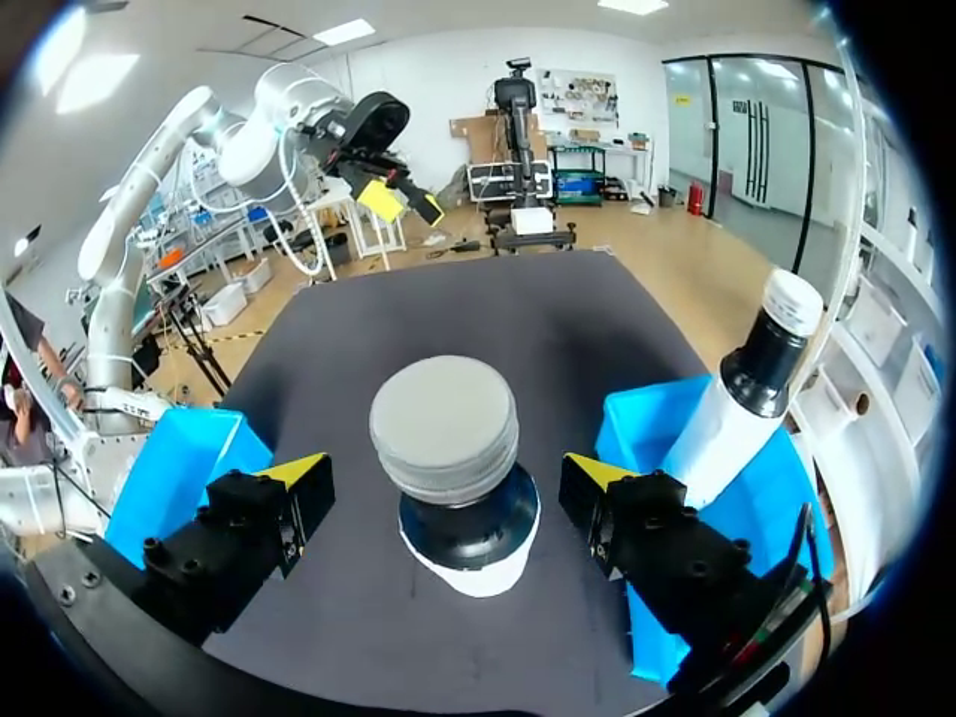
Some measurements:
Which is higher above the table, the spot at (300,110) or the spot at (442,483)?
spot at (300,110)
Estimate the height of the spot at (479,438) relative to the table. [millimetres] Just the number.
193
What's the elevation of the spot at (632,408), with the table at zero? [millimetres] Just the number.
58
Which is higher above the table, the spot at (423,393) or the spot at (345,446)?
spot at (423,393)
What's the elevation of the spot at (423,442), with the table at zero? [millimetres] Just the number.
192
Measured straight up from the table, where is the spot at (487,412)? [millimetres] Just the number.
194
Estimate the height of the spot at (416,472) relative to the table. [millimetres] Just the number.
189
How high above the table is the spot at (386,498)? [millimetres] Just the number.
0
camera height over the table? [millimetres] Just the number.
256
